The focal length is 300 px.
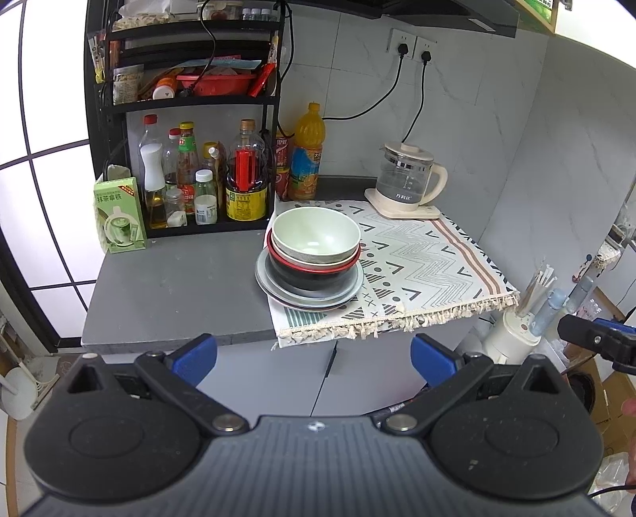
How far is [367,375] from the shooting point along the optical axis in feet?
2.49

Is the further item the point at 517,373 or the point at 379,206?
the point at 379,206

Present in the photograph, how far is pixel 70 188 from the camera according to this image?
64.4 centimetres

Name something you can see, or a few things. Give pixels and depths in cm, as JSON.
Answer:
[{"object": "patterned fringed cloth", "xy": [421, 255], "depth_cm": 70.7}]

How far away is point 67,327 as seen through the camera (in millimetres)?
966

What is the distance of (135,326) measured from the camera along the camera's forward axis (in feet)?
1.43

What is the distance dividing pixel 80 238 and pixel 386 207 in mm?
996

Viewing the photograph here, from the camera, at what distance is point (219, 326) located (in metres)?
0.47

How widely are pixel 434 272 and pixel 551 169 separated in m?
0.86

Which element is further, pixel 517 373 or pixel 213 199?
pixel 213 199

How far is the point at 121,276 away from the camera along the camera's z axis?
51.5 centimetres

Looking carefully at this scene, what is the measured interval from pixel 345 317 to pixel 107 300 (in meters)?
0.46

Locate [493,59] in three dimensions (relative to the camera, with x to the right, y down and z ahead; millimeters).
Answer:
(649, -746, 730)

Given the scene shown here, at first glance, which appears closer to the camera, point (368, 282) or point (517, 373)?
point (517, 373)

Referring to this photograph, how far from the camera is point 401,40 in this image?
645 millimetres

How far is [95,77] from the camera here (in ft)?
1.48

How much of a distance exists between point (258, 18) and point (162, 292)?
594 millimetres

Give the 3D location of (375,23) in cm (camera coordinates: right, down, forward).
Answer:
(16.7, -66.4, 60.2)
